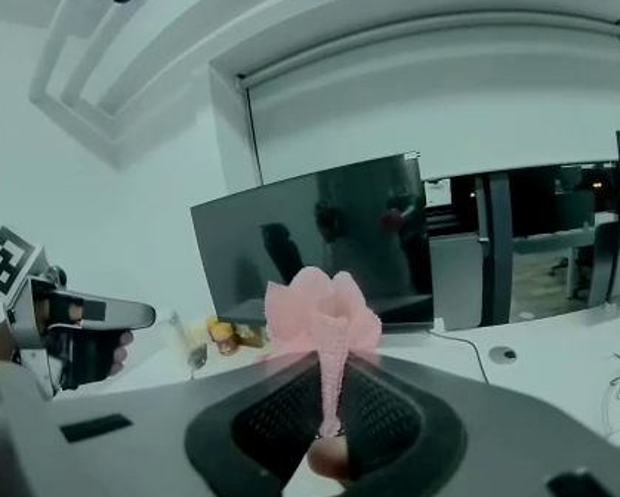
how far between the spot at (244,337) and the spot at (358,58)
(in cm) 108.1 centimeters
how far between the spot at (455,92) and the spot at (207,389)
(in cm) 93.2 centimeters
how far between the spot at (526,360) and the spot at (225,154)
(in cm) 108.5 centimeters
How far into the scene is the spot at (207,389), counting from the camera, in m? 0.066 meters
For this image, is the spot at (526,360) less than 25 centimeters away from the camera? no
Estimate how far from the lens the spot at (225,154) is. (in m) 0.782 meters
